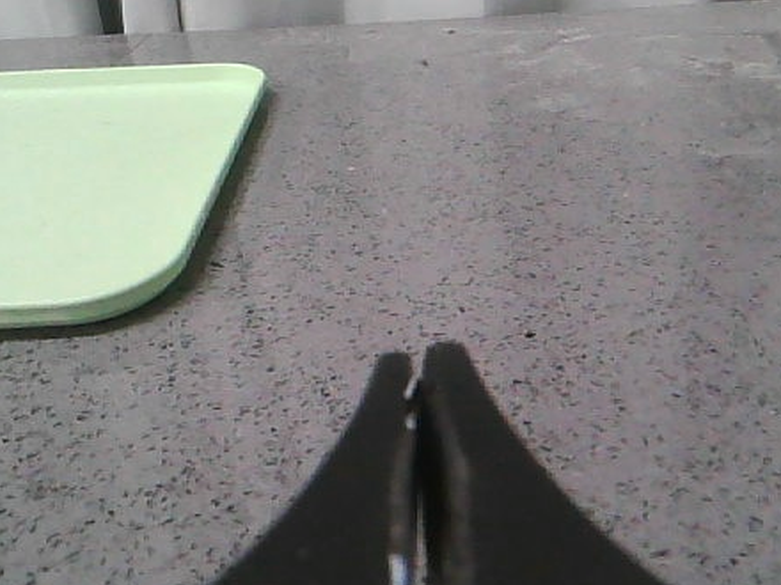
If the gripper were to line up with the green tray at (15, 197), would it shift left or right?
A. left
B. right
A.
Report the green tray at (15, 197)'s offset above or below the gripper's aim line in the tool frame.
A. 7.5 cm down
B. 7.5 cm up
A.
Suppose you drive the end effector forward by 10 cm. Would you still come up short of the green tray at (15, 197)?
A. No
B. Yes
B.
